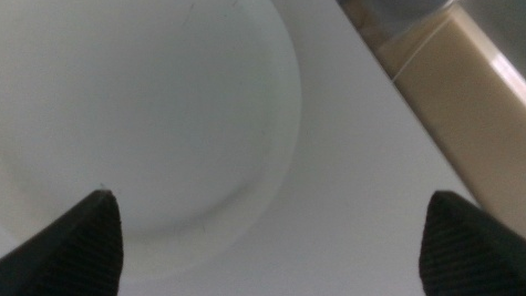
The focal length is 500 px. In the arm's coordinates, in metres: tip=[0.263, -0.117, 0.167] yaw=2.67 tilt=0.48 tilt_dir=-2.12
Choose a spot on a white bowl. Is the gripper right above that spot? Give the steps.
White bowl: pixel (129, 92)
Where the gripper would land: (243, 194)
Error right in the picture ≈ -0.063 m
Error up in the picture ≈ 0.055 m
Picture right, in the arm's axes = (cos(yaw), sin(yaw)) = (cos(2.67), sin(2.67)) = (-0.891, 0.454)
Picture up, in the arm's axes = (-sin(yaw), cos(yaw)) = (-0.454, -0.891)
Move = error right · picture right + error up · picture up = -0.063 · (-0.891, 0.454) + 0.055 · (-0.454, -0.891) = (0.031, -0.078) m
Target = tip + move = (0.263, -0.117) + (0.031, -0.078) = (0.294, -0.195) m
Distance to move = √(0.031² + (-0.078)²) = 0.084 m
Lined up (within 0.02 m)? 0.084 ≥ 0.02, so no
